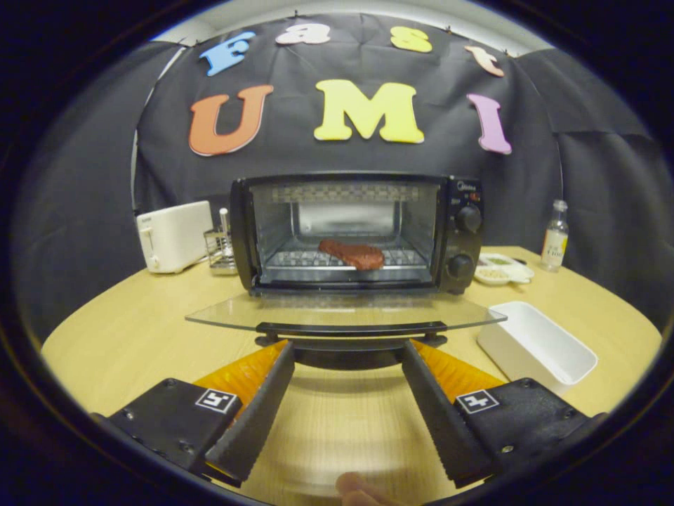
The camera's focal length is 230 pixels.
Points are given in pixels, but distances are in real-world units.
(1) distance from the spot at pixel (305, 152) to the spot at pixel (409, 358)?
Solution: My estimate is 66.7cm.
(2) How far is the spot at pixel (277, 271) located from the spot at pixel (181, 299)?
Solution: The distance is about 19.1cm.
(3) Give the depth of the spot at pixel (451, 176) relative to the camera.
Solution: It's about 25.2cm away.
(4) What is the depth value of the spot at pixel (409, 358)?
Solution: Roughly 12.0cm.
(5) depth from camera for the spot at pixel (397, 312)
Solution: It's about 28.1cm away.
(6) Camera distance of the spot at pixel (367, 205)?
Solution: It's roughly 46.8cm from the lens.
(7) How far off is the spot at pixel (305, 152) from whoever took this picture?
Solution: Maybe 61.5cm.
